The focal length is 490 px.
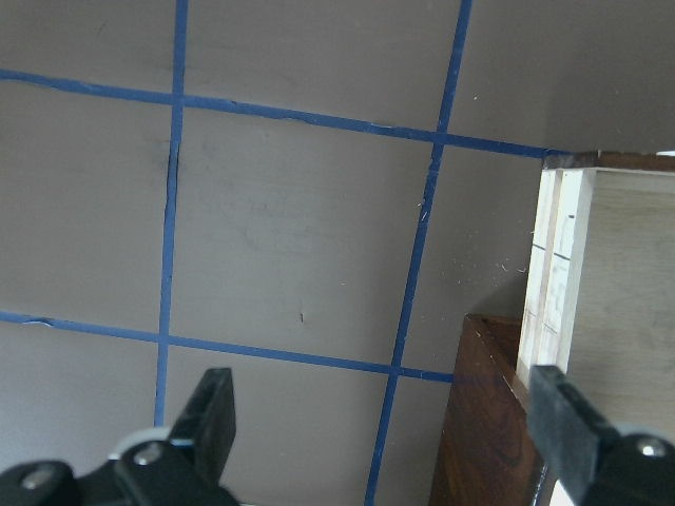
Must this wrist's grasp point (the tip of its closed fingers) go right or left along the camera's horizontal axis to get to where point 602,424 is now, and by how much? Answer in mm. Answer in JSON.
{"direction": "right", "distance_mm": 46}

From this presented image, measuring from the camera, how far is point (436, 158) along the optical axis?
452mm

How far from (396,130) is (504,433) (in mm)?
267

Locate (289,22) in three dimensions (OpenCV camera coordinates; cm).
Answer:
(-4.8, -19.7, 42.3)

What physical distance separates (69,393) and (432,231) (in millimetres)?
413

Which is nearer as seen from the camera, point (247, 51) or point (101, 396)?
point (247, 51)

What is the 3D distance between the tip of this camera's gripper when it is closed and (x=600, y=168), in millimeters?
199

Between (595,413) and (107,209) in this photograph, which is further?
(107,209)

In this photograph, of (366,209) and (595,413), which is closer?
(595,413)

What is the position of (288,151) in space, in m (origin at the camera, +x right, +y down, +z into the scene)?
(-0.052, -0.092, 0.451)

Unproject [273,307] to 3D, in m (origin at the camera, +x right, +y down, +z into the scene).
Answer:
(-0.071, 0.055, 0.490)

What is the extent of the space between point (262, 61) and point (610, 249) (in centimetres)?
31.9

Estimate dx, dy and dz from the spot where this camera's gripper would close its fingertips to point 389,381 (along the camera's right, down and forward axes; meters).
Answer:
(0.034, 0.095, 0.350)

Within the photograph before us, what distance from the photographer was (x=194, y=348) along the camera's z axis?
19.76 inches

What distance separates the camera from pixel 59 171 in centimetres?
45.7

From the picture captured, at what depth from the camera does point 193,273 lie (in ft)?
1.580

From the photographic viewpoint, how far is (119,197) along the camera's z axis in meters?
0.463

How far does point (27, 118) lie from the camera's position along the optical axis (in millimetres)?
445

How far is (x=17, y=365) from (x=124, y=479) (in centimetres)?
52.1

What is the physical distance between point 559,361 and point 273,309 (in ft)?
0.886

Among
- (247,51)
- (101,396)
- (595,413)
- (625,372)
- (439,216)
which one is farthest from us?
(101,396)

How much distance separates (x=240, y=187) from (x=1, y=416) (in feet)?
1.201

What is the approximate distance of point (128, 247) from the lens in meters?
0.475

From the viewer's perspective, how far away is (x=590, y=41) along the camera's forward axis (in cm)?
42.5

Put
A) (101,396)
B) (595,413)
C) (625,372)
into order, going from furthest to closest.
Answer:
(101,396) → (625,372) → (595,413)

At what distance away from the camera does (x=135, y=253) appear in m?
0.477

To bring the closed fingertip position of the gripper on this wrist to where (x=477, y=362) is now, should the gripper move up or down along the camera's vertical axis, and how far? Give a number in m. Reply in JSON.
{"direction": "down", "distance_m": 0.059}
